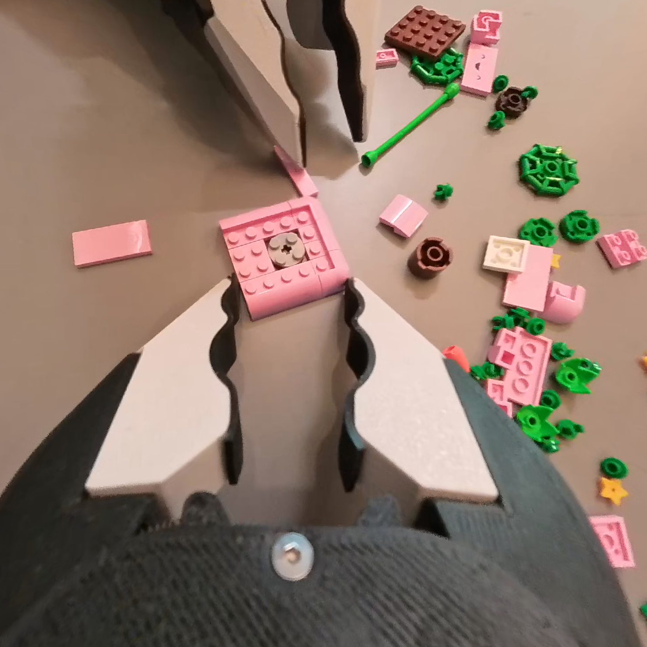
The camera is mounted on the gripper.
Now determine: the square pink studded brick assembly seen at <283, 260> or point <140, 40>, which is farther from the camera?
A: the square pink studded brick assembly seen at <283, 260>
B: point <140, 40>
B
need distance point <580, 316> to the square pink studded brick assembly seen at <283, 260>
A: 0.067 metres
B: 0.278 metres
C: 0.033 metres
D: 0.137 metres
D
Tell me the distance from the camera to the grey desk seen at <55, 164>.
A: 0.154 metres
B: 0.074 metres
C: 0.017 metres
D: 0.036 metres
A
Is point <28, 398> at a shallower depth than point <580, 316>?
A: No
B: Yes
B
